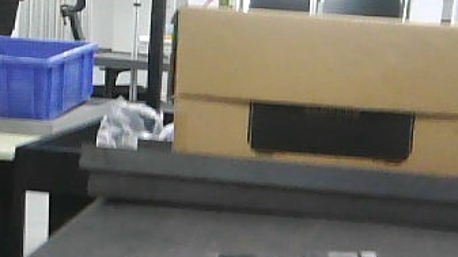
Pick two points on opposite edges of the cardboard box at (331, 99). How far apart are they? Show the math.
True span ≈ 21.2 cm
Edge pixels: (326, 163), (338, 17)
Span in pixels = sqrt((338 - 326)^2 + (163 - 17)^2) = 146 px
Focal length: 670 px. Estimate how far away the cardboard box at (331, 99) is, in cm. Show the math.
Distance from the camera = focal length * true span / span in pixels = 670 * 21.2 / 146 = 97.3 cm
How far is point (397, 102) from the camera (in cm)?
96.2
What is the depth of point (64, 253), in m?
0.788
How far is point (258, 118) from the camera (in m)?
0.973
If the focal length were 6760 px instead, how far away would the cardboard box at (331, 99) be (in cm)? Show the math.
Distance from the camera = focal length * true span / span in pixels = 6760 * 21.2 / 146 = 981.6 cm
